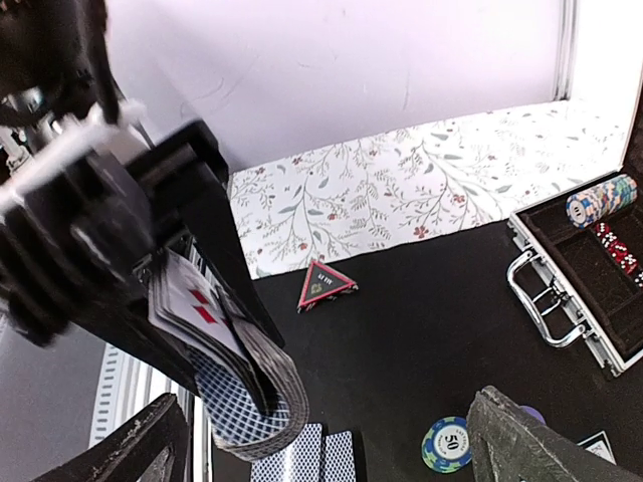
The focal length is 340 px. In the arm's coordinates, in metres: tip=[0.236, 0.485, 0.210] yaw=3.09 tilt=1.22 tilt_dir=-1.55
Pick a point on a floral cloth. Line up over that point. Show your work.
Floral cloth: pixel (425, 181)
Spot straight below the gripper: (378, 470)
Offset right in the image: about 0.104 m
Offset up in the image: about 0.339 m
Image right, in the arm's axes = (cos(yaw), sin(yaw)) = (cos(3.09), sin(3.09)) = (-0.999, 0.052)
Image up, in the arm's axes = (-sin(yaw), cos(yaw)) = (-0.052, -0.999)
Move = offset right * image right + offset up * image up = 0.104 * (-0.999, 0.052) + 0.339 * (-0.052, -0.999) = (-0.122, -0.333) m
New position = tip + move = (0.236, 0.485) + (-0.122, -0.333) = (0.114, 0.152) m
Distance to move = sqrt((-0.122)^2 + (-0.333)^2) = 0.355 m
Lined up before the move (within 0.02 m)? 0.355 >= 0.02, so no
